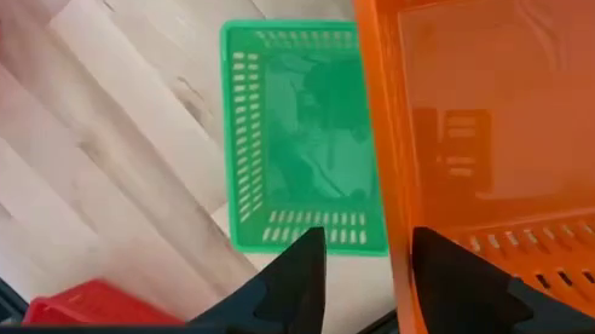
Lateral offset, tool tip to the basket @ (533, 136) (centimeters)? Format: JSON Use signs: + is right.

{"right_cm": 8.4}

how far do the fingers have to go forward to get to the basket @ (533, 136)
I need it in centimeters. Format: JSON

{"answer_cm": 8.7}

